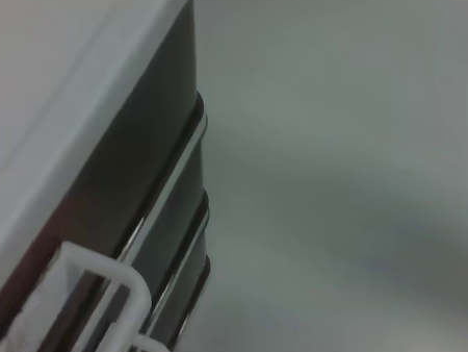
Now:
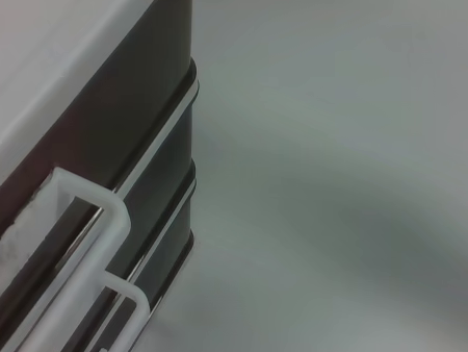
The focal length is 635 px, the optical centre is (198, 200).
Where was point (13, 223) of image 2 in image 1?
[20, 311]
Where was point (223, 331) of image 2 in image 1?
out of view
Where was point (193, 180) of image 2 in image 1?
[207, 211]
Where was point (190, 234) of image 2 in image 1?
[206, 260]
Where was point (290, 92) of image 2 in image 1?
[299, 100]
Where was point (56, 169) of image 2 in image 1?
[64, 243]
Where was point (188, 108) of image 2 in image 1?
[198, 145]
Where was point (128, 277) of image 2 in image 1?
[146, 321]
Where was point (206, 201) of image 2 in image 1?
[220, 223]
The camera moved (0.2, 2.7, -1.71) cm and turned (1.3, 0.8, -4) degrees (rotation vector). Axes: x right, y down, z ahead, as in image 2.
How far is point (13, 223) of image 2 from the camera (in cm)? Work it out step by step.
In image 1: (20, 311)
Lens distortion: small
Corrected for the turn = (20, 311) rotated by (-1.3, -0.8, 4) degrees = (2, 313)
Shift in y = 313 - 223 = 90 px
Pixels from centre = 313 - 200 = 113 px
Depth = (focal length × move down - pixels from centre × move ahead) / shift = (635 × 2.7 - 113 × (-1.71)) / 90 = (1714.5 - (-193.23)) / 90 = 1907.73 / 90 = 21.2 cm
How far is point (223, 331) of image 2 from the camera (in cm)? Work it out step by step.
In image 1: out of view, so can't triangulate
Depth by eye ≈ 43.1 cm
